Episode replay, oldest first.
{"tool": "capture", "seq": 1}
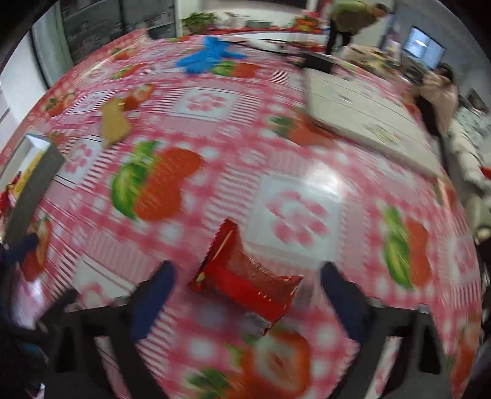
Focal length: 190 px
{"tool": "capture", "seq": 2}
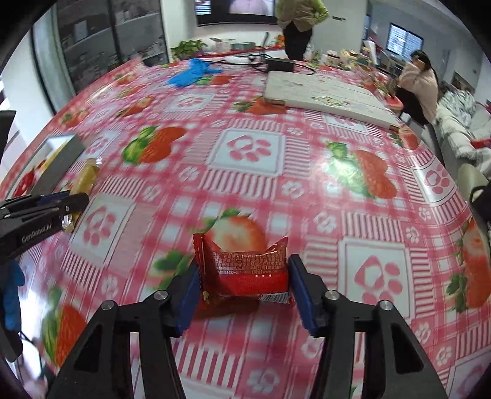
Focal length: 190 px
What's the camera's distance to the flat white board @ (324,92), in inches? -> 10.9
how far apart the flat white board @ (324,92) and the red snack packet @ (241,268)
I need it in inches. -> 13.2
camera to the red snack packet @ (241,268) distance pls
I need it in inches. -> 4.1
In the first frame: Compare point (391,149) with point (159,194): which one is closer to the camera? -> point (159,194)
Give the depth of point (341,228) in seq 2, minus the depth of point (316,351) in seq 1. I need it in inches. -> 1.7
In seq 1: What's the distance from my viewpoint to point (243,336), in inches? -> 4.0
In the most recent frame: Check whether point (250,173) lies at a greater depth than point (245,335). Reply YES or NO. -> YES
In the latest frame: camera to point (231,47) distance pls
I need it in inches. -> 69.4
